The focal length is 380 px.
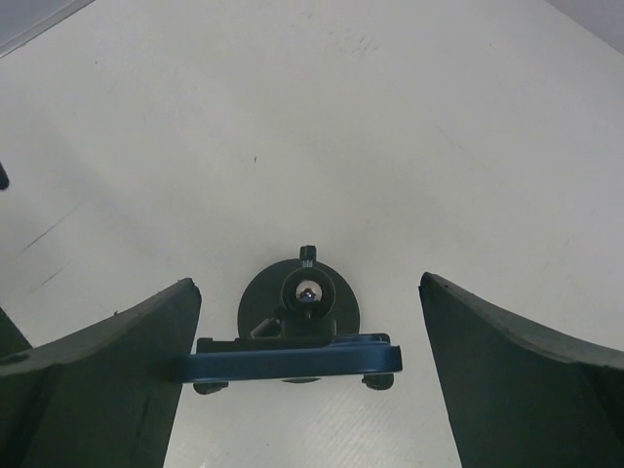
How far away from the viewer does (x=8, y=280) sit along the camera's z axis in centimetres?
35.2

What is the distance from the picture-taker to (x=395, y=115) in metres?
0.43

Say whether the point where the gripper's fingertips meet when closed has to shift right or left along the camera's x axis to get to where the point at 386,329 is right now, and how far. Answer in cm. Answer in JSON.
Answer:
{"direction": "right", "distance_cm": 7.0}

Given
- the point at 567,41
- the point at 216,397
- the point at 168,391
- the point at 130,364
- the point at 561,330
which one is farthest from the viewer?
the point at 567,41

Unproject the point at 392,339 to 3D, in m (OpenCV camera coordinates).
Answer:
(0.074, 0.094, 0.356)

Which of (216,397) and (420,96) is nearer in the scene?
(216,397)

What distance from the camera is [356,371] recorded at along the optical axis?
11.6 centimetres

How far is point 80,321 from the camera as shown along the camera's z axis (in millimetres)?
344

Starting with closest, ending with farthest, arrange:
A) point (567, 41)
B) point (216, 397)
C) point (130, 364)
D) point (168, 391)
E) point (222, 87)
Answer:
point (130, 364) < point (168, 391) < point (216, 397) < point (222, 87) < point (567, 41)

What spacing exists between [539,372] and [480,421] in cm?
3.4

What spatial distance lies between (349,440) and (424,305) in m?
0.23

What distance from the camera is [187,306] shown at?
136 mm

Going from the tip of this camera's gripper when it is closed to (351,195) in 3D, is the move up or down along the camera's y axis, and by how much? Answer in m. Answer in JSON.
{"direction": "up", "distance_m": 0.063}

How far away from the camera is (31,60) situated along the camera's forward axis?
424 mm

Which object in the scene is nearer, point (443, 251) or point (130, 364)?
point (130, 364)

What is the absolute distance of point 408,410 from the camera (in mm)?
337

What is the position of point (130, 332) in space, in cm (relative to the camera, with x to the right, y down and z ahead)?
(-4.5, 2.3, 9.3)

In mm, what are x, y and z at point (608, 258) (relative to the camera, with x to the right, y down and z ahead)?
(307, 20, 391)

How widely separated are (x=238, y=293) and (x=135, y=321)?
26.4cm

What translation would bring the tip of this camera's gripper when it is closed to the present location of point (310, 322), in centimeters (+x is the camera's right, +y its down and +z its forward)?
(0.0, 2.3, 3.7)

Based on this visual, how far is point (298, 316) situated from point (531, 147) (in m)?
0.38

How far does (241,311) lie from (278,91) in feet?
0.82

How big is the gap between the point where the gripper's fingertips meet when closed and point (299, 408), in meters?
0.23

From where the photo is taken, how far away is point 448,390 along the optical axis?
0.397 feet

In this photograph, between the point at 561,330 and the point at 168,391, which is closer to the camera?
the point at 168,391

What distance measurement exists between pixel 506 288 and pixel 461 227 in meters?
0.07

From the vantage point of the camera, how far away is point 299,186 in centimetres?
39.6
